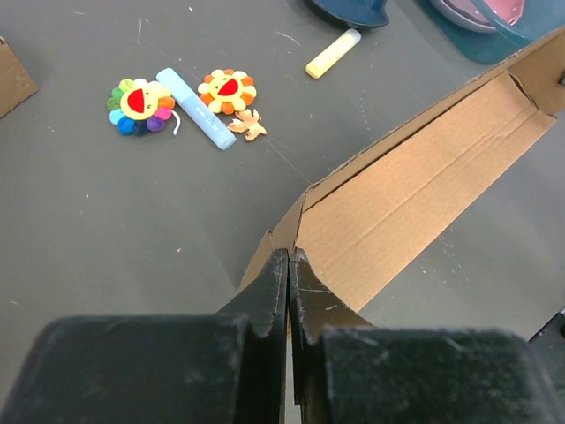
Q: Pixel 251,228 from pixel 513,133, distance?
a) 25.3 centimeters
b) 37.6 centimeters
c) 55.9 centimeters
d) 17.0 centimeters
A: a)
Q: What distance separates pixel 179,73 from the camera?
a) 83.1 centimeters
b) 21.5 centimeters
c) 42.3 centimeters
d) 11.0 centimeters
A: c)
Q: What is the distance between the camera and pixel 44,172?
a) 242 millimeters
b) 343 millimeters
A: b)
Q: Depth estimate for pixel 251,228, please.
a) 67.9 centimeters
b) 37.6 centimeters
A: b)
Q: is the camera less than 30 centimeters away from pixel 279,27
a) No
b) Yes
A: a)
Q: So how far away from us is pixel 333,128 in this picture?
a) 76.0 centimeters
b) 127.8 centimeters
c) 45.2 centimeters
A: c)
